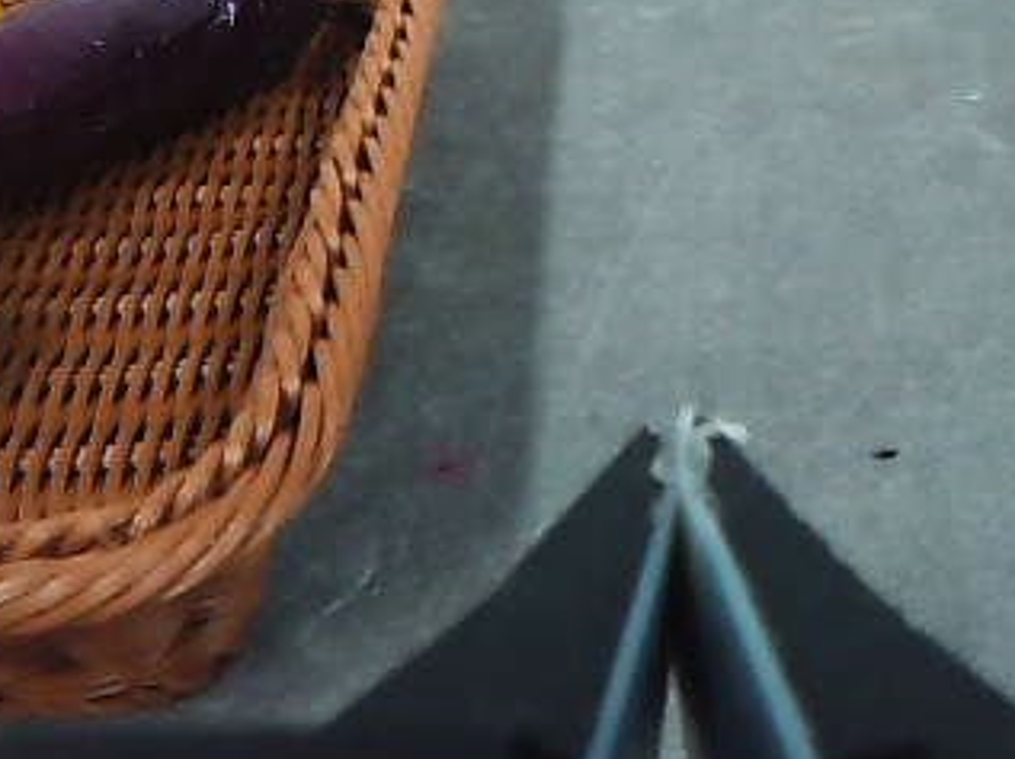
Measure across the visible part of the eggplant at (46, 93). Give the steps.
Actual size ≈ 3.9 cm
Opposite edges: (9, 11), (82, 172)
Size in the image = √((82 − 9)² + (172 − 11)²) = 177 px
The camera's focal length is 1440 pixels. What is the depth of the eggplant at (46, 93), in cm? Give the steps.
Distance = focal length × actual size / size in the image = 1440 × 3.9 / 177 = 31.7 cm
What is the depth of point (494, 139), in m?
0.39
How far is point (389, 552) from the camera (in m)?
0.27
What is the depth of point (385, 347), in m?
0.32
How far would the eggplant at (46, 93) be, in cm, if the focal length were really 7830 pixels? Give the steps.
Distance = focal length × actual size / size in the image = 7830 × 3.9 / 177 = 172.5 cm
